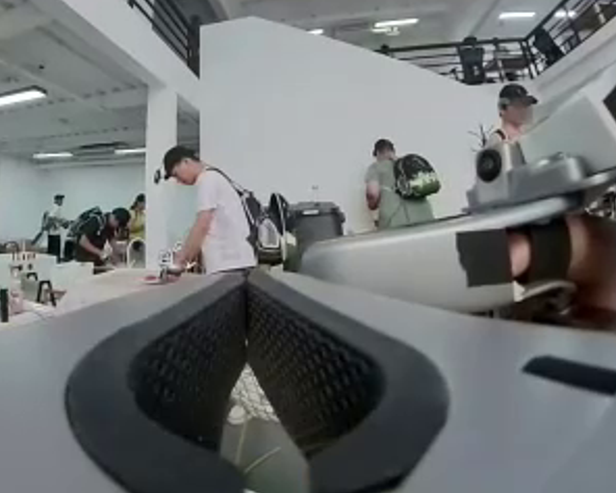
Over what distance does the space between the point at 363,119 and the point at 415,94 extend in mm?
758

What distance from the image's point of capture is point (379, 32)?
24.222ft

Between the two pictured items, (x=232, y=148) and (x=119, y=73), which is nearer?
(x=119, y=73)

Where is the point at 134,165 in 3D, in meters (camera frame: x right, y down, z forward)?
(-3.370, -1.417, 5.391)

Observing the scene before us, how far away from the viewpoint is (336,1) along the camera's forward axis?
6.039 m

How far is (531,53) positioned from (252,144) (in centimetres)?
597.4

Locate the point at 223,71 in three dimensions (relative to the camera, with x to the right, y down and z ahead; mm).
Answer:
(-1105, -2314, 3649)

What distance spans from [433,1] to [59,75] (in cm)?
860.9

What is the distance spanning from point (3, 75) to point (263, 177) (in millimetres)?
3429

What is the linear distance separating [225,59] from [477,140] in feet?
11.423

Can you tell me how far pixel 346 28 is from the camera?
23.110 ft

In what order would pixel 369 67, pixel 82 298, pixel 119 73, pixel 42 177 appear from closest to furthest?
pixel 82 298, pixel 119 73, pixel 369 67, pixel 42 177

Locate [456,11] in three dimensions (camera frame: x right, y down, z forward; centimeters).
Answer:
(438.9, -586.4, 667.3)

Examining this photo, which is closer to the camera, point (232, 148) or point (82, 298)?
point (82, 298)

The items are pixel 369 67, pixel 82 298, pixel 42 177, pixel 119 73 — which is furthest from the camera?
pixel 42 177

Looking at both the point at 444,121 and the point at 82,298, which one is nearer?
the point at 82,298

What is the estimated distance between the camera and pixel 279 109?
366.8 cm

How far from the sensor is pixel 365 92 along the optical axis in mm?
3617

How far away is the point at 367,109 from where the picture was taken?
3.636m

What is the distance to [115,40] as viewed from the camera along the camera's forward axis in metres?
1.744

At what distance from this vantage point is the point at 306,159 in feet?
12.205

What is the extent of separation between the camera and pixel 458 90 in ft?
11.728

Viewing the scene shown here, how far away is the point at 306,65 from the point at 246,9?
4.219 meters
